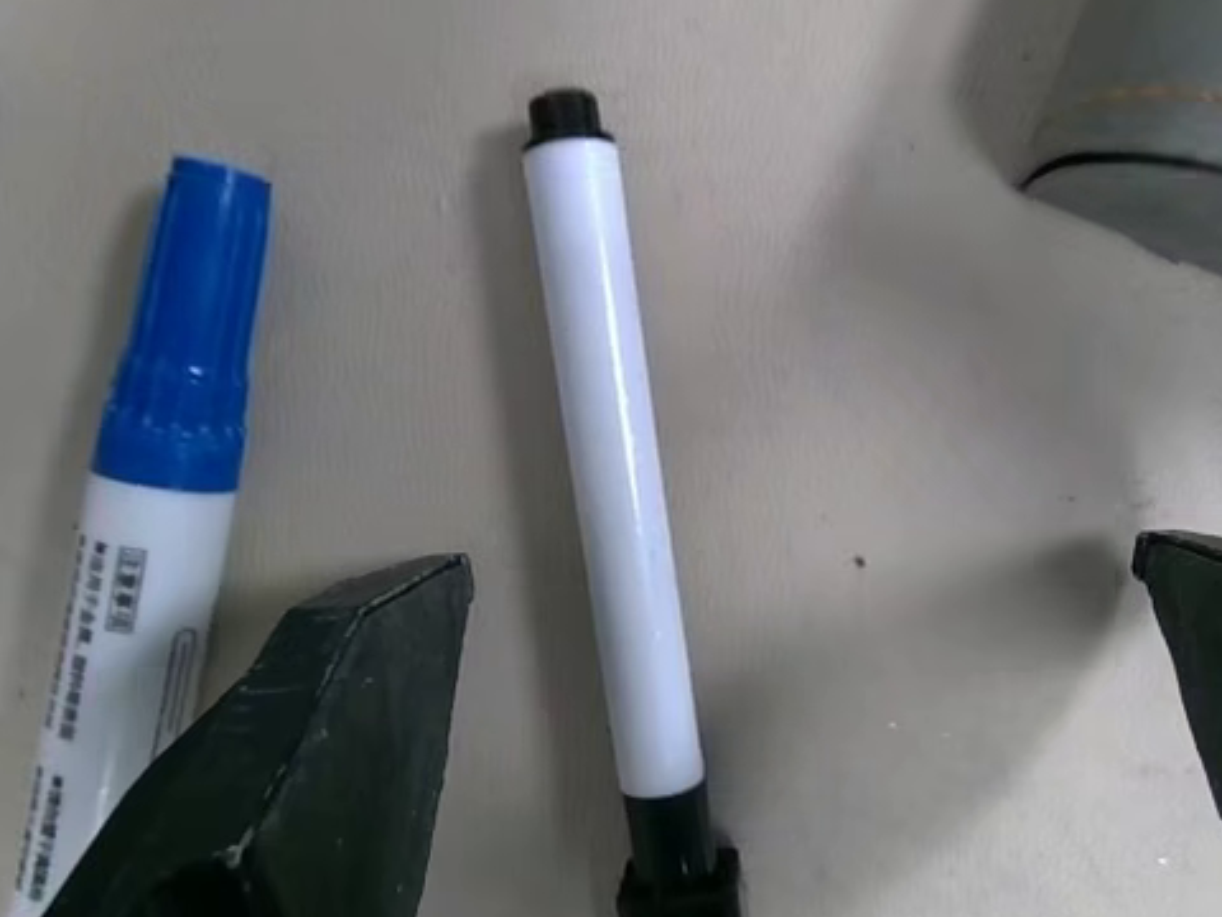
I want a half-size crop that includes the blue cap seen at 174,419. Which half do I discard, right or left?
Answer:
Right.
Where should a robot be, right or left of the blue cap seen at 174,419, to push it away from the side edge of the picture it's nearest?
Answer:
Left.
